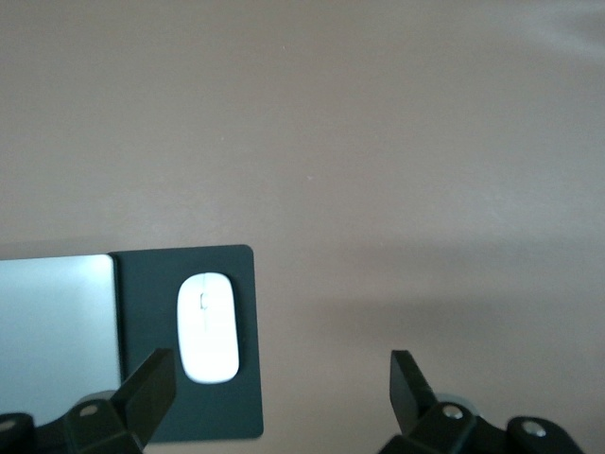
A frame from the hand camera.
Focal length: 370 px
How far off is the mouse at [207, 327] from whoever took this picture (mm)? 376 millimeters or so.
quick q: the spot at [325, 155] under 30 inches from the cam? yes
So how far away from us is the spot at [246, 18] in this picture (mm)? The camera is 392 millimeters from the spot at [246, 18].
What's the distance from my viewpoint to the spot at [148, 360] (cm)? It's roughly 13.6 centimeters from the lens.
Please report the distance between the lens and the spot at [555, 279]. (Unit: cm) Roughly 38.7 centimeters.
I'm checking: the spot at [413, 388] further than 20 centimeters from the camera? no
